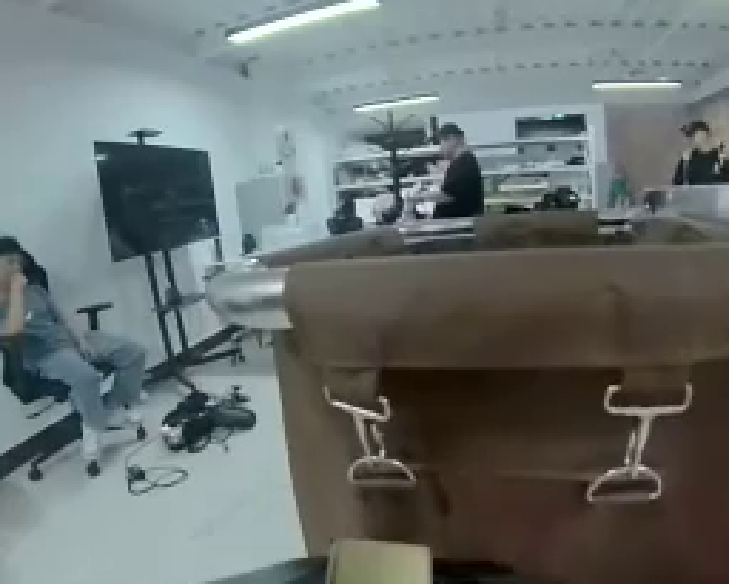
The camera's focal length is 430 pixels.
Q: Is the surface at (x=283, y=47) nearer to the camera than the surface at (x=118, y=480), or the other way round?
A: The surface at (x=118, y=480).
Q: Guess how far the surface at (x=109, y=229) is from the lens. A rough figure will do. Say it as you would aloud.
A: Nine feet.
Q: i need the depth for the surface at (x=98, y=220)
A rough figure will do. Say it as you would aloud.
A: Ten feet.
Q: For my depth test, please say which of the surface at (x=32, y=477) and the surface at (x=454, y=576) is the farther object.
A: The surface at (x=32, y=477).
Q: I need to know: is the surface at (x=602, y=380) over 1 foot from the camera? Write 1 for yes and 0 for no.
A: 0
